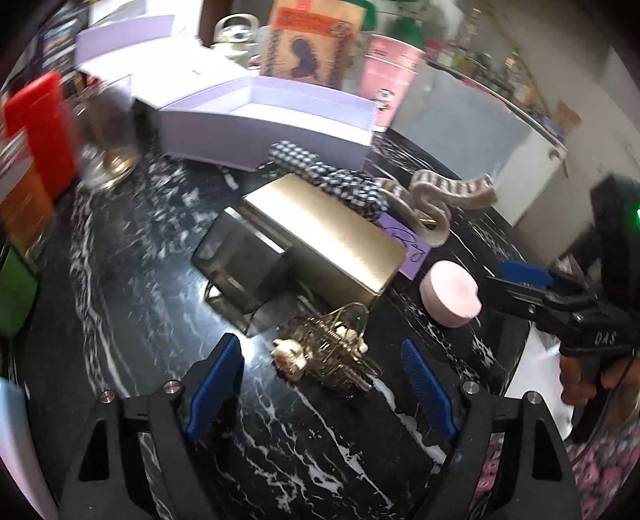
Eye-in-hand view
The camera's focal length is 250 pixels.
Input: How far does the black marble table at pixel (131, 280) lie from the point of view of this shot?
(1) 0.13m
(2) 0.06m
(3) 0.03m
Output: (1) 0.13m
Input: I'd like the distance from the camera to the pink round tin at pixel (451, 294).
(1) 0.47m
(2) 0.27m
(3) 0.09m
(4) 0.15m
Output: (4) 0.15m
Input: The spot at (227, 351) and the gold box at pixel (324, 235): how much farther off is the second one? (in metres) Roughly is fine.
Output: 0.04m.
Input: Of the two, the gold metal hair clip at pixel (337, 352) and the checked scrunchie at pixel (337, 179), which is closest to the camera?
(1) the gold metal hair clip
(2) the checked scrunchie
Output: (1) the gold metal hair clip
Input: Which is farther away in this picture, the spot at (217, 129) or the spot at (378, 261)?
(1) the spot at (378, 261)
(2) the spot at (217, 129)
Output: (2) the spot at (217, 129)
Input: dist the gold metal hair clip at pixel (337, 352) to the checked scrunchie at pixel (337, 179)?
(1) 0.04m
(2) 0.02m
(3) 0.11m
(4) 0.07m
Output: (3) 0.11m
Input: From the black marble table at pixel (131, 280), how far is the spot at (154, 344)?
(1) 0.03m
(2) 0.05m
(3) 0.09m
Output: (2) 0.05m
Input: The spot at (229, 219) — depth?
(1) 0.06m
(2) 0.12m
(3) 0.23m
Output: (2) 0.12m
